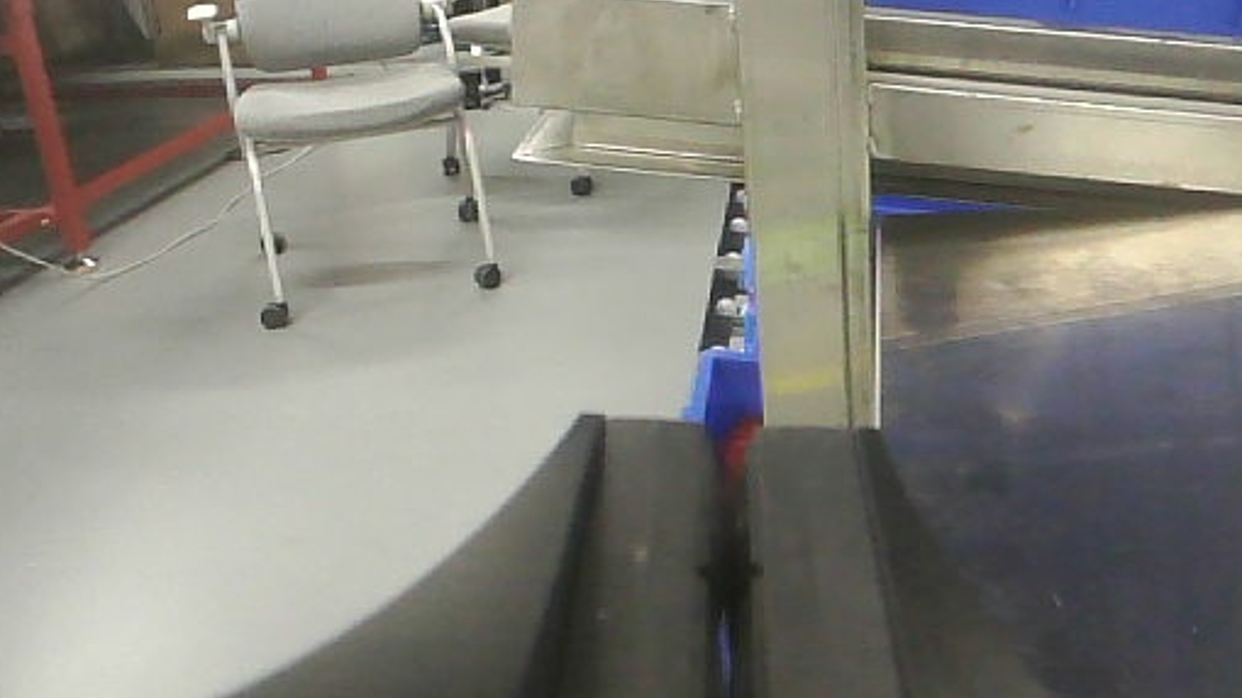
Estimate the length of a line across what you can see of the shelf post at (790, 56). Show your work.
True size ≈ 6.2 cm
Edges: (740, 59), (864, 54)
Size in the image = √((864 - 740)² + (59 - 54)²) = 124 px
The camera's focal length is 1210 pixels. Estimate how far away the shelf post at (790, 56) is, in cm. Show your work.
Depth = focal length · true size / size in the image = 1210 · 6.2 / 124 = 60.5 cm
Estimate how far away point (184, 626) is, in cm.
154.5
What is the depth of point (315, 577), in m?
1.619
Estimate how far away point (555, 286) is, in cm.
251.4
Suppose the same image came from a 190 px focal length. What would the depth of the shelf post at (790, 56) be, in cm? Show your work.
Depth = focal length · true size / size in the image = 190 · 6.2 / 124 = 9.5 cm
